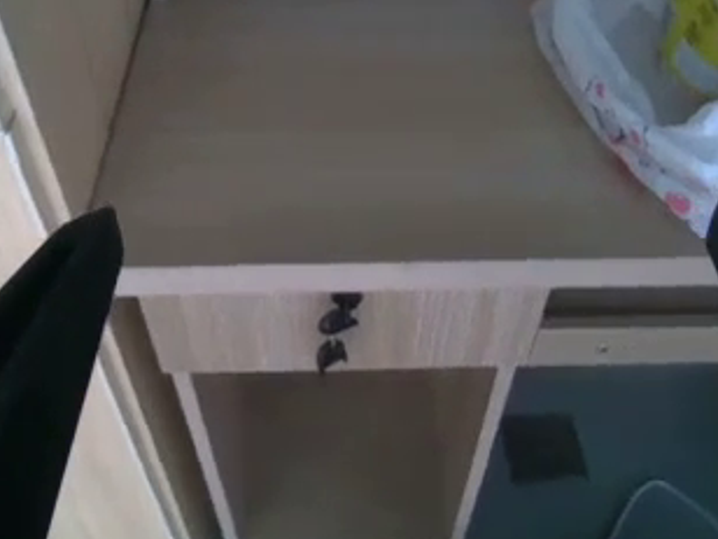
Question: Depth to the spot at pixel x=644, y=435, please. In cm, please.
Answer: 108.9 centimetres

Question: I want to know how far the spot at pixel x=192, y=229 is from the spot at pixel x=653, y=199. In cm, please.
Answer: 30.3 centimetres

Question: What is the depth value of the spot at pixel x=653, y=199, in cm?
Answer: 51.2 centimetres

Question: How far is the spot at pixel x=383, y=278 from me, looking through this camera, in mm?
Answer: 475 millimetres

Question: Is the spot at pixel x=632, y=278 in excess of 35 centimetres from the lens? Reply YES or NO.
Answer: YES

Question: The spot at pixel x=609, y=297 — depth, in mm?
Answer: 561 millimetres

